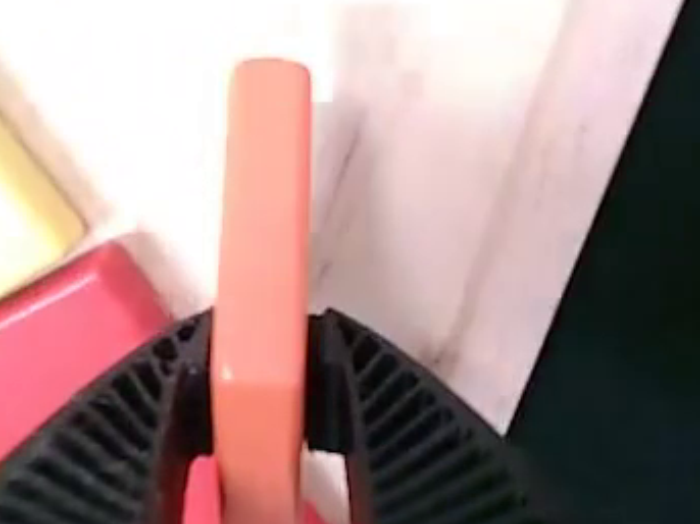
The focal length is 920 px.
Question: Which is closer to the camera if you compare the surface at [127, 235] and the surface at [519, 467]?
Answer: the surface at [519, 467]

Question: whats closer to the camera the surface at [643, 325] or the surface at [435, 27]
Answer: the surface at [435, 27]

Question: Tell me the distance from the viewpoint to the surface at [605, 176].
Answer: 12.5 centimetres

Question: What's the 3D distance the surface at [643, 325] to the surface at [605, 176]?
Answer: 2.5 centimetres

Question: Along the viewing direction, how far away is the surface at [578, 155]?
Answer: 12.4 centimetres

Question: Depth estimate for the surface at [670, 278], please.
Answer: 13.4 centimetres

